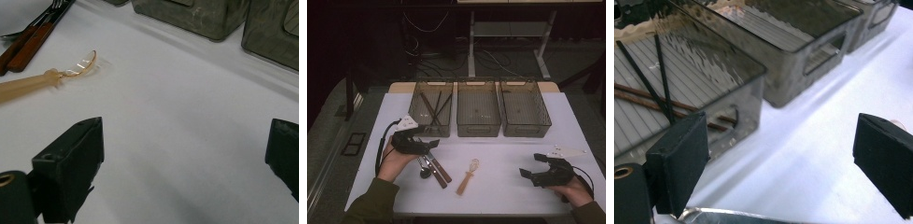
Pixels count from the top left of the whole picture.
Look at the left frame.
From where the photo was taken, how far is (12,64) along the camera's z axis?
25.0 centimetres

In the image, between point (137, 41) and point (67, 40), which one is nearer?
point (137, 41)

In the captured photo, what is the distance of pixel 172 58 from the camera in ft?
0.705

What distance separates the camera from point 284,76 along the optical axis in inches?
6.69

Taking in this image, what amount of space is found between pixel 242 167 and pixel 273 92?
0.074m

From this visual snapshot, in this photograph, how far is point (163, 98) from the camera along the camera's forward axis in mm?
184

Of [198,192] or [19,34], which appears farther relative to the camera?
[19,34]

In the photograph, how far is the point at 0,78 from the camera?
25.7 cm

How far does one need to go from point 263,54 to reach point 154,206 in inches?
6.47

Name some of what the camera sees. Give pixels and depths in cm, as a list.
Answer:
- cutlery [20,50]: 27.7 cm
- spoon [32,81]: 22.2 cm

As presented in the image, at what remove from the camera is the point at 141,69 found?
214 mm

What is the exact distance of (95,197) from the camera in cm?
14.3

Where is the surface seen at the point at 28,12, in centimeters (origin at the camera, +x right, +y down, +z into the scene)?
(-21.1, -17.5, 37.0)

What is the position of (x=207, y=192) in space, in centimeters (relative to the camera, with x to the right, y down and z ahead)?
(3.8, 5.2, 12.8)

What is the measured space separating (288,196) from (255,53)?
13.5 centimetres

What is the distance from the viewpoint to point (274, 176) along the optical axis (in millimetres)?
124

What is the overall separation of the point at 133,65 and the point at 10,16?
0.296 m

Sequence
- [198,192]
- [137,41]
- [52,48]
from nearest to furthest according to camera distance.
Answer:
[198,192]
[137,41]
[52,48]
